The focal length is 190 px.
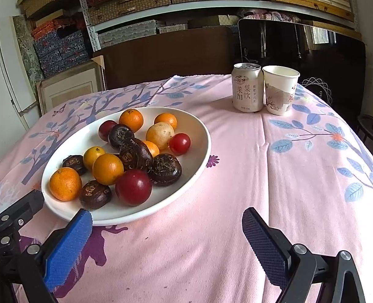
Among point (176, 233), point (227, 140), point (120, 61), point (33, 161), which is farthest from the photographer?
point (120, 61)

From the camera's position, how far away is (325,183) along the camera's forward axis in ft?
0.618

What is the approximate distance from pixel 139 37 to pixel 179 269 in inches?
48.96

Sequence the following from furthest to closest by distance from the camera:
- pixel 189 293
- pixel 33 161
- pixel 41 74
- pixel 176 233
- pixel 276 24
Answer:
pixel 41 74 → pixel 276 24 → pixel 33 161 → pixel 176 233 → pixel 189 293

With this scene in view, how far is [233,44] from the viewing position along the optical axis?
949mm

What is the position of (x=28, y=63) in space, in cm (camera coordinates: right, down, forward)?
(-125.6, -74.3, 99.0)

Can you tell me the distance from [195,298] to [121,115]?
30.2 cm

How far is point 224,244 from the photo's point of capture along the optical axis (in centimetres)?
16.6

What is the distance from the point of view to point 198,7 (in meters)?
0.864

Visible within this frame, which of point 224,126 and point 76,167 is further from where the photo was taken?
point 224,126

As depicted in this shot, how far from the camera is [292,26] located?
2.501 feet

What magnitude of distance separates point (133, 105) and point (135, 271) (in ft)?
1.290

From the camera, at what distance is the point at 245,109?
1.163 ft

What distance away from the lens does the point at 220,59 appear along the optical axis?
1.010 m

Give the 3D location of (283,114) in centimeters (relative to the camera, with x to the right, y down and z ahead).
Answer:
(19.0, -7.4, 32.7)

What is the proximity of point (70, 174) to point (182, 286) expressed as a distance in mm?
187

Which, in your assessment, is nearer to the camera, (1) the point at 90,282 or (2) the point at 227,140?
(1) the point at 90,282

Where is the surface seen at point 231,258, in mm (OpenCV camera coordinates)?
(45, 99, 152)

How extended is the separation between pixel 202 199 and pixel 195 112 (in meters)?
0.214

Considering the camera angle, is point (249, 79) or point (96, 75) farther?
point (96, 75)

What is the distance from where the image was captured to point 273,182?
21.3 centimetres

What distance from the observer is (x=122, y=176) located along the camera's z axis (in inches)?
7.59

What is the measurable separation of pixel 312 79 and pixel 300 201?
110.7cm
